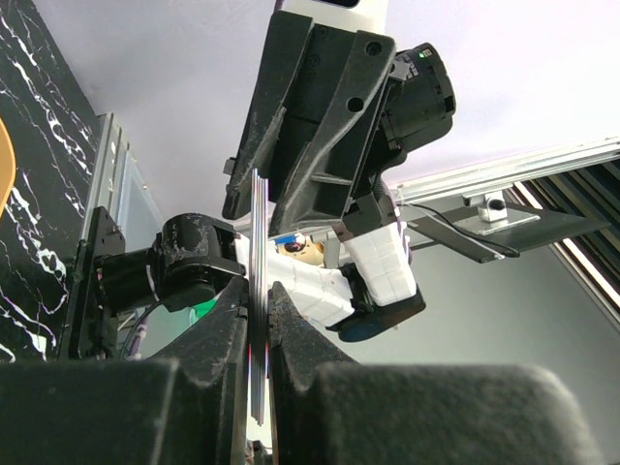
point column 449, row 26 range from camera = 0.62 metres.
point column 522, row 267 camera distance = 3.27 metres.
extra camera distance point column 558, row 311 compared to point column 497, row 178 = 2.22 metres.
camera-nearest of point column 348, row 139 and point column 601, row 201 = Point column 348, row 139.
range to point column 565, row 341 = 2.95 metres.
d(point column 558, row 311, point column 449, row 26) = 2.99 metres.
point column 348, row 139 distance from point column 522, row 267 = 3.43 metres.
